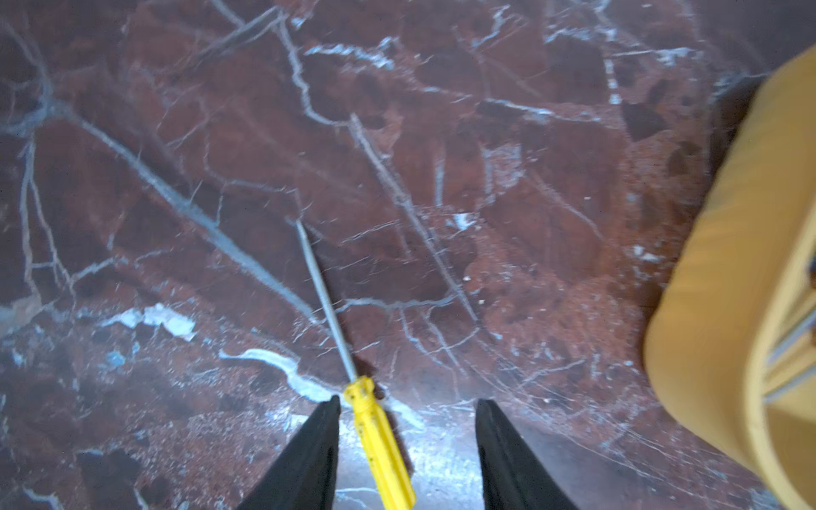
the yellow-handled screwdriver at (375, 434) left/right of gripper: left
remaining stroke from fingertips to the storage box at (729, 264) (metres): 0.05
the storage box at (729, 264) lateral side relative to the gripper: right
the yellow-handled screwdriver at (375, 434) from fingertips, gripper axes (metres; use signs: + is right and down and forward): (-0.02, 0.06, 0.03)
